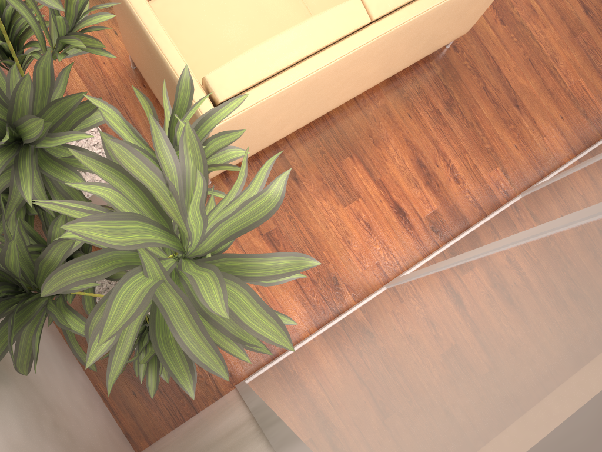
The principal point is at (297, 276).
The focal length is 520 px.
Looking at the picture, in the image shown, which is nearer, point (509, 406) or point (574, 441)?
point (574, 441)

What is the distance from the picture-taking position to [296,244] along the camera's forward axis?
2945mm

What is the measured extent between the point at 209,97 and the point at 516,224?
4.55 ft

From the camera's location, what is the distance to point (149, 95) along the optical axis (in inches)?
115

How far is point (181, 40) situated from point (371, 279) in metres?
1.60

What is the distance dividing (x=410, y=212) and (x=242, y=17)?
1.41 metres

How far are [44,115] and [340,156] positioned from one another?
6.01 ft

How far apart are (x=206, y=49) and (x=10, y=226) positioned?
4.66 feet

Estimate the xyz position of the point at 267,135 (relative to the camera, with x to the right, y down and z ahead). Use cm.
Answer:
(-15, -71, 262)

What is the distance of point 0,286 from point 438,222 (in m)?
2.38

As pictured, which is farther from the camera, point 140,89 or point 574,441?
point 140,89

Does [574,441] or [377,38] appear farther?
[377,38]

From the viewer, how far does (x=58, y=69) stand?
9.37 ft

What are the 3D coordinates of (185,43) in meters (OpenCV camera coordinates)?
(-0.55, -1.15, 2.56)

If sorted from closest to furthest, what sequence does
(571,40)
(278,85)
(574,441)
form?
(574,441)
(278,85)
(571,40)

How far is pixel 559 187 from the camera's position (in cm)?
235

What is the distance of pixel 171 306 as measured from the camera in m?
1.04

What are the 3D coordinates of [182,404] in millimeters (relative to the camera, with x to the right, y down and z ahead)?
(-604, 670, 2730)

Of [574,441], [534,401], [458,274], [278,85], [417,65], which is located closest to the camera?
[574,441]

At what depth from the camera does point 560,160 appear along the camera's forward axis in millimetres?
3298

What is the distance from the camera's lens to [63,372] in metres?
2.33

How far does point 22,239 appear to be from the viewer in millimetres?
1617

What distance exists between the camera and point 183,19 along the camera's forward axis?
2.57 m
